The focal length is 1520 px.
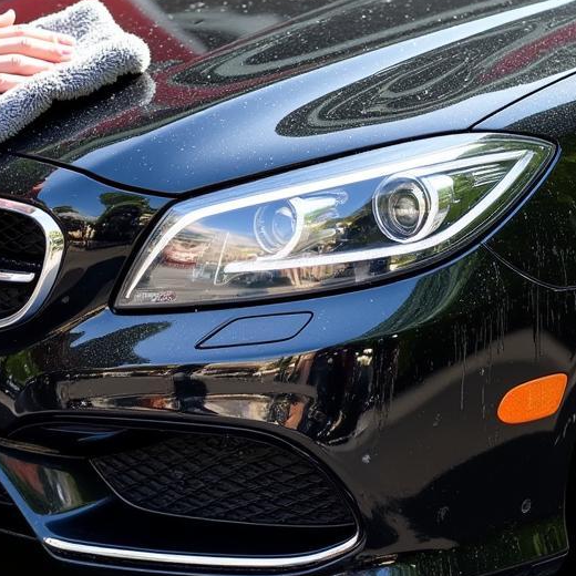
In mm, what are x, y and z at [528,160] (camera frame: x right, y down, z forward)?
(336, -179, 2120)

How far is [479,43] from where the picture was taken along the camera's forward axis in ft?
7.74

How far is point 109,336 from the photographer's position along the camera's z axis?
2071 mm

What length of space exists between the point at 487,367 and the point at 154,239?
48 cm

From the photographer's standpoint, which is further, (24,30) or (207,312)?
(24,30)

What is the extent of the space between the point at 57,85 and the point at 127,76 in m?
0.14

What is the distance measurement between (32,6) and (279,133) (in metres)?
0.91

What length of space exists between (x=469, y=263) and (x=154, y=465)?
1.74ft

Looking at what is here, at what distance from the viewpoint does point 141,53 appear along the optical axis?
2372 millimetres

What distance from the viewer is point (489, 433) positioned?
2.07 metres

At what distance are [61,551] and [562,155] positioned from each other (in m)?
0.90

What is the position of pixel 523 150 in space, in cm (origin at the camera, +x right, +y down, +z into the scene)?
(33, -19, 212)

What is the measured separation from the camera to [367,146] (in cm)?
211

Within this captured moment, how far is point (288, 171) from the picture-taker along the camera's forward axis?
2.10 metres

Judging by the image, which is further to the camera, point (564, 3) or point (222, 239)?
point (564, 3)

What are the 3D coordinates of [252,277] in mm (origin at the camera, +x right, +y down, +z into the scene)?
(-49, -14, 2049)

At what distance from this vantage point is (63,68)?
2.30 m

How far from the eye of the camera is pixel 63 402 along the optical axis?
2099 mm

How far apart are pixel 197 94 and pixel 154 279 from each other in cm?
35

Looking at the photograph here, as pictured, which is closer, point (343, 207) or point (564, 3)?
point (343, 207)

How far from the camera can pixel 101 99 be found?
232 centimetres
